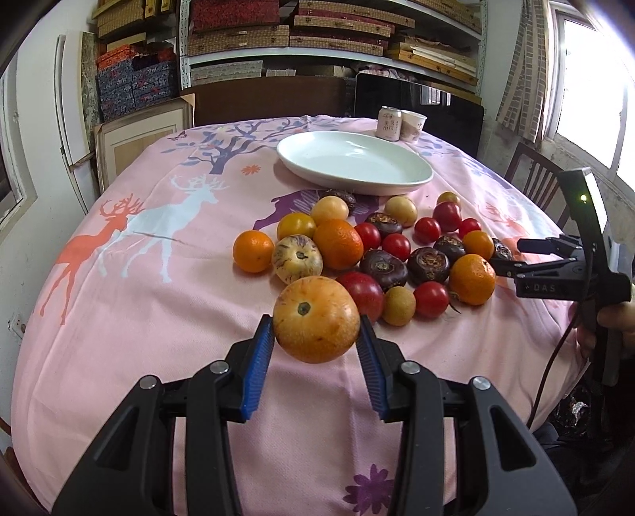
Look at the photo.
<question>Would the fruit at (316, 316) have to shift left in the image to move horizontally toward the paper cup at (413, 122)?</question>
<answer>no</answer>
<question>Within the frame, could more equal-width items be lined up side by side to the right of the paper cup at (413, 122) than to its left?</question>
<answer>no</answer>
